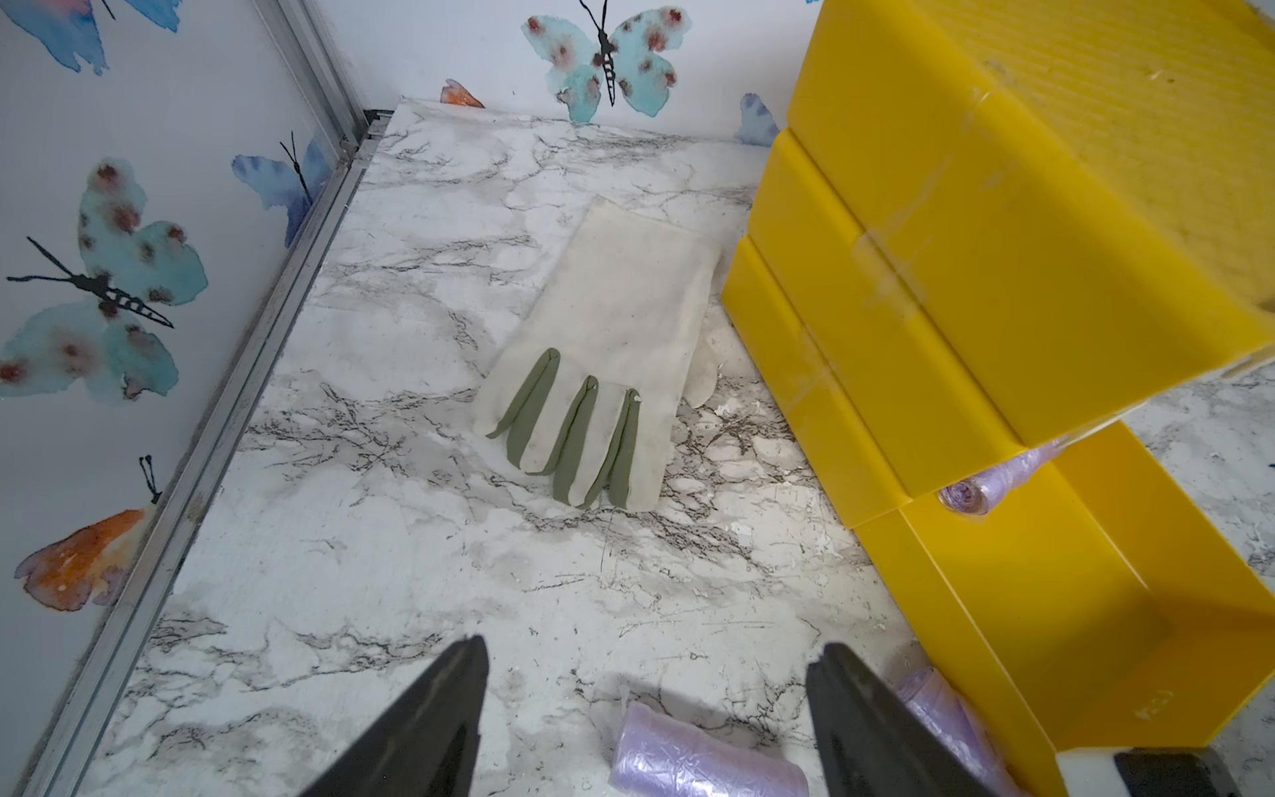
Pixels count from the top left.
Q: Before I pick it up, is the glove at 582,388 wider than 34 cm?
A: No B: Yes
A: A
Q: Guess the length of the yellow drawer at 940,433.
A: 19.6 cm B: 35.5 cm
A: A
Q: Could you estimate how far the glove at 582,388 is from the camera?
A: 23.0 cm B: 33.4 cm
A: B
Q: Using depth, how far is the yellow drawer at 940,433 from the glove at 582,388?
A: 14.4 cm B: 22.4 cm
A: B
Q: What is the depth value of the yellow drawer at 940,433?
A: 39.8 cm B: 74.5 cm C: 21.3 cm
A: C
